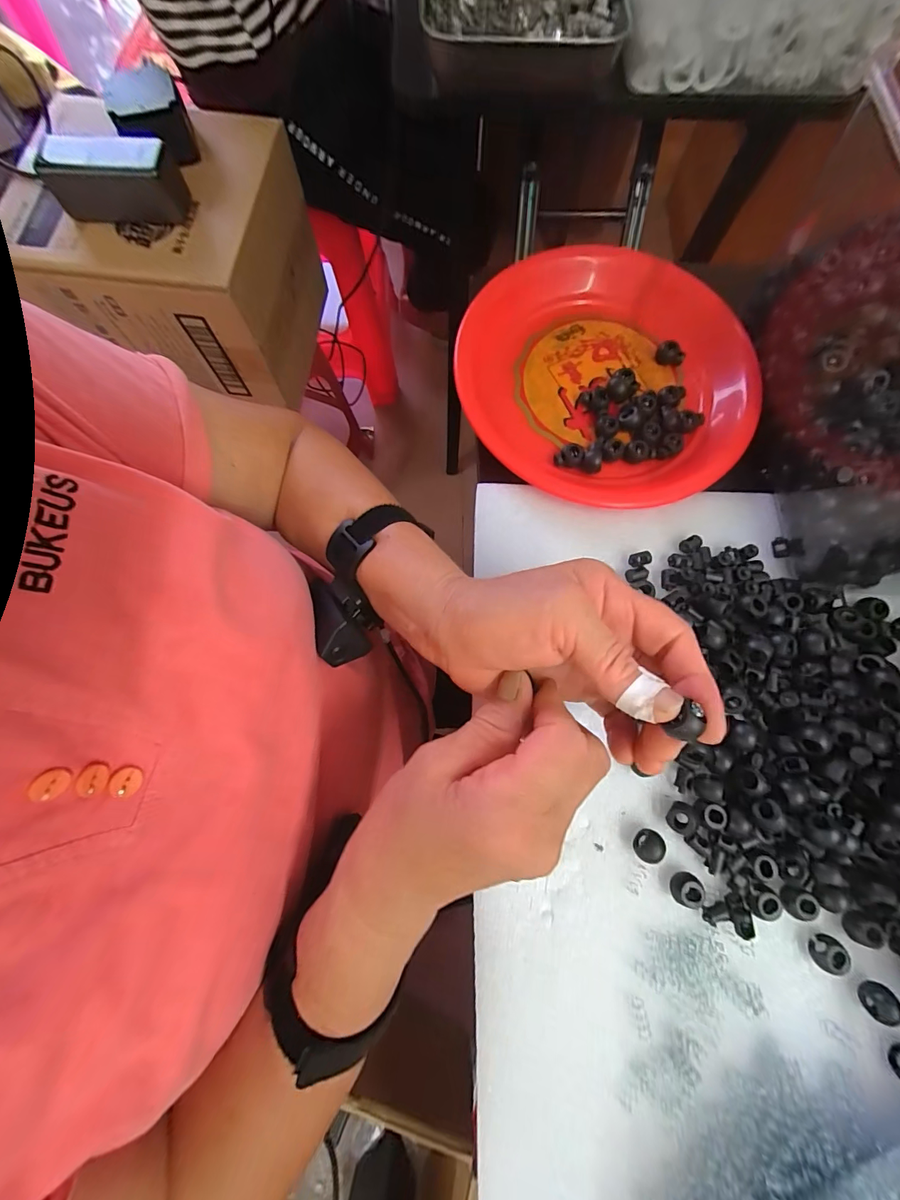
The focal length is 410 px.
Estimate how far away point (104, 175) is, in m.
0.41
